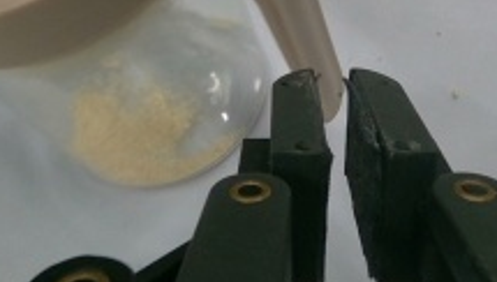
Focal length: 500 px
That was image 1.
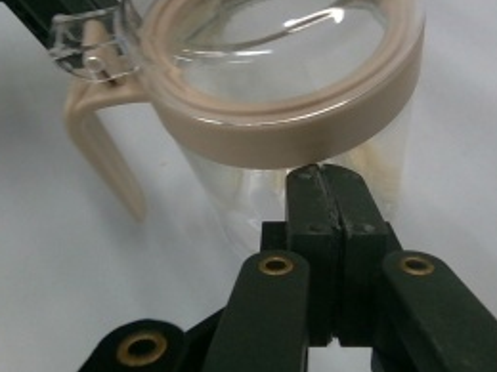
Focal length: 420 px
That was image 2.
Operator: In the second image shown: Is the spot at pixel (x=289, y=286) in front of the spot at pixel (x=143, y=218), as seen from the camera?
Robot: yes
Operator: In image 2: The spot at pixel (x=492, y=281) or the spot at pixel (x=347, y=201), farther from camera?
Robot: The spot at pixel (x=492, y=281) is farther.
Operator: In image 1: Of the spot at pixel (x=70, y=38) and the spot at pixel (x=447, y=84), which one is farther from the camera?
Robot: It would be the spot at pixel (x=447, y=84).
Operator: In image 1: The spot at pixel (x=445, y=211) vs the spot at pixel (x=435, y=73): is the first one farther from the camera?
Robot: no
